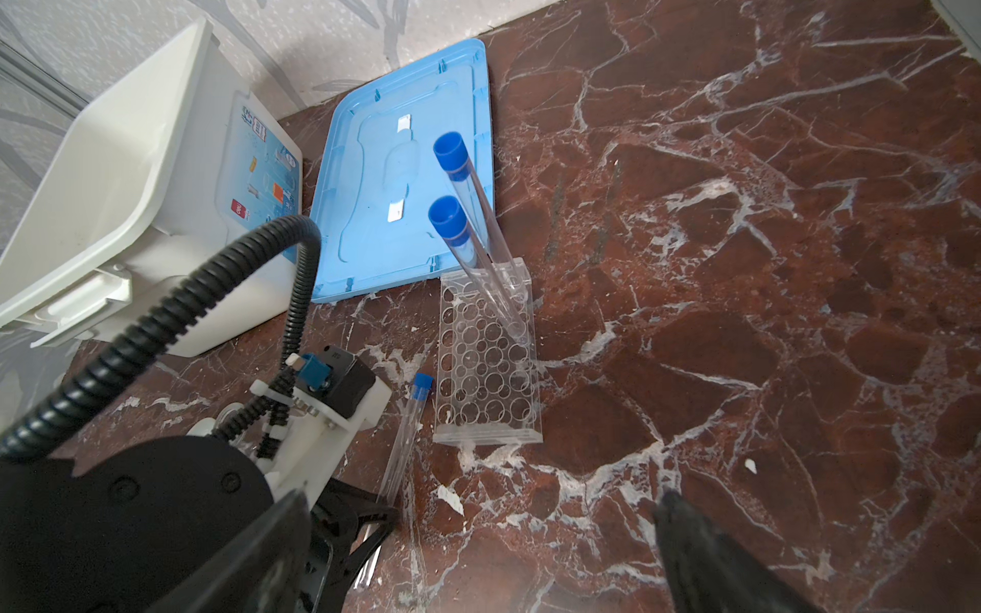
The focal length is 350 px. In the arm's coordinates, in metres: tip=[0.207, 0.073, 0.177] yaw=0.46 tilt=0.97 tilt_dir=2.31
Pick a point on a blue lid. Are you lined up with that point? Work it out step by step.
Blue lid: pixel (447, 147)
Spot straight below the gripper: (567, 493)
Offset right in the picture ≈ -0.020 m
Offset up in the picture ≈ 0.152 m
Picture right, in the arm's axes = (cos(yaw), sin(yaw)) = (cos(0.46), sin(0.46)) = (0.896, 0.444)
Picture up, in the arm's axes = (-sin(yaw), cos(yaw)) = (-0.444, 0.896)
Move = offset right * picture right + offset up * picture up = -0.020 * (0.896, 0.444) + 0.152 * (-0.444, 0.896) = (-0.085, 0.127) m
New position = tip + move = (0.207, 0.073) + (-0.085, 0.127) = (0.122, 0.200) m
Length of the move = sqrt((-0.085)^2 + 0.127^2) = 0.153 m
Lined up (within 0.02 m)? 0.153 >= 0.02, so no
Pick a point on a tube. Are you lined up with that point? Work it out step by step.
Tube: pixel (447, 215)
Spot straight below the gripper: (567, 493)
Offset right in the picture ≈ -0.018 m
Offset up in the picture ≈ 0.110 m
Picture right, in the arm's axes = (cos(yaw), sin(yaw)) = (cos(0.46), sin(0.46)) = (0.896, 0.444)
Picture up, in the arm's axes = (-sin(yaw), cos(yaw)) = (-0.444, 0.896)
Move = offset right * picture right + offset up * picture up = -0.018 * (0.896, 0.444) + 0.110 * (-0.444, 0.896) = (-0.065, 0.091) m
New position = tip + move = (0.207, 0.073) + (-0.065, 0.091) = (0.142, 0.164) m
Length of the move = sqrt((-0.065)^2 + 0.091^2) = 0.112 m
Lined up (within 0.02 m)? 0.112 >= 0.02, so no
